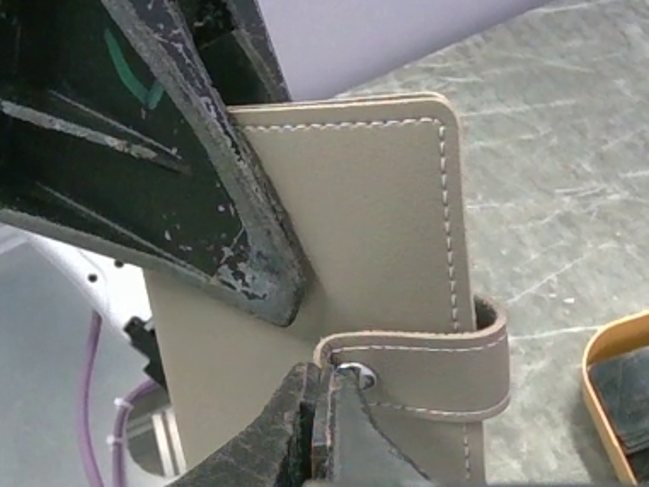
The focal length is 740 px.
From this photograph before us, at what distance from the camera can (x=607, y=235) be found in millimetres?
585

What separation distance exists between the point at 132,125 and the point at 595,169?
54.6 centimetres

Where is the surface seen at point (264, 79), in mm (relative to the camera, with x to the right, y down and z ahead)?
(-12, -34, 157)

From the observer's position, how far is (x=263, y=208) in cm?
14.2

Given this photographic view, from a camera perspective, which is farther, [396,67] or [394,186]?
[396,67]

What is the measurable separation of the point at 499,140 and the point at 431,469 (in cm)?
55.4

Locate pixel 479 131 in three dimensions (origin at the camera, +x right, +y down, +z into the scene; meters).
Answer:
(0.142, -0.101, 0.679)

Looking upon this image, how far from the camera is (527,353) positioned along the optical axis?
1.798 ft

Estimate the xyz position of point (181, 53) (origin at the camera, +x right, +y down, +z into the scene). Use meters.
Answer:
(-0.026, -0.035, 0.140)

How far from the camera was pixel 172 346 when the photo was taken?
173 millimetres

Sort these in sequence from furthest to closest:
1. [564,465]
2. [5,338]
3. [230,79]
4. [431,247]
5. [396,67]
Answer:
1. [396,67]
2. [5,338]
3. [564,465]
4. [230,79]
5. [431,247]

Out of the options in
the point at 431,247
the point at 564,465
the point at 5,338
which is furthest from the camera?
the point at 5,338

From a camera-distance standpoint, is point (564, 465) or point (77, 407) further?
point (77, 407)

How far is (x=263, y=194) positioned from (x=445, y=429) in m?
0.06

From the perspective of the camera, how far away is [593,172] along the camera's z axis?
24.49 inches

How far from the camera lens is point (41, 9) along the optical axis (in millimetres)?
151

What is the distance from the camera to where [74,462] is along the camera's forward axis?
0.59 m

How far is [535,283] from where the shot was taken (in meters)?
0.58

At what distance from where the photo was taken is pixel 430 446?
5.74 inches

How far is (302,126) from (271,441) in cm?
6.3

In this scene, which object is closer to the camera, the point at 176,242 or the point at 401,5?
the point at 176,242

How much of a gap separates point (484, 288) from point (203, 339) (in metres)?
0.45

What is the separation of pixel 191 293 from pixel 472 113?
0.57 meters
